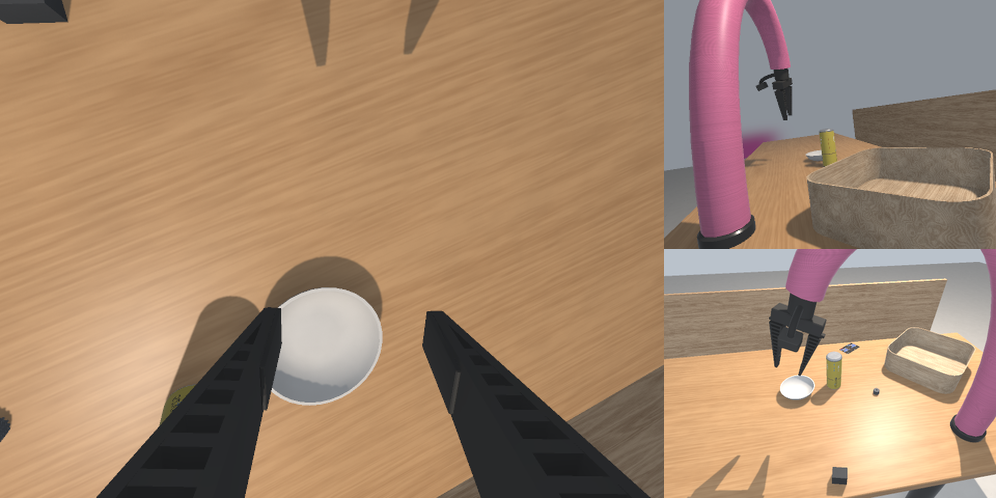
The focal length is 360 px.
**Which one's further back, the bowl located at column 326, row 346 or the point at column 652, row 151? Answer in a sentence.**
When the bowl located at column 326, row 346 and the point at column 652, row 151 are compared by camera distance, the farther is the point at column 652, row 151.

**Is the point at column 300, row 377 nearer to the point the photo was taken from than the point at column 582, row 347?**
yes

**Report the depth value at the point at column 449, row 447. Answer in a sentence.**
The point at column 449, row 447 lies at roughly 45.1 cm from the camera.

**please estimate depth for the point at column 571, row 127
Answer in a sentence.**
The point at column 571, row 127 has a depth from the camera of 37.7 cm.

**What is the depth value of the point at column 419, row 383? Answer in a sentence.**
The point at column 419, row 383 is at a depth of 41.1 cm.

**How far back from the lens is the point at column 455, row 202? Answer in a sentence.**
The depth of the point at column 455, row 202 is 36.2 cm.

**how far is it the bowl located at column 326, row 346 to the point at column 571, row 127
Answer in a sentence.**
As the crow flies, the bowl located at column 326, row 346 to the point at column 571, row 127 is 34.5 cm.

